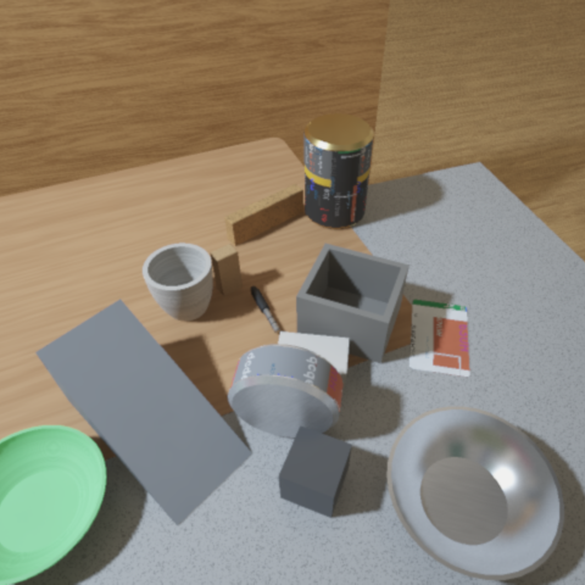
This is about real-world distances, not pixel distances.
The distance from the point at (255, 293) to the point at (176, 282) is 8.1 centimeters.
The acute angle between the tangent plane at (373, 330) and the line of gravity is 0 degrees.
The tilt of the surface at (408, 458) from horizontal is 50 degrees.
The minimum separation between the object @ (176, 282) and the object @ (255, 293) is 4.0 centimeters.
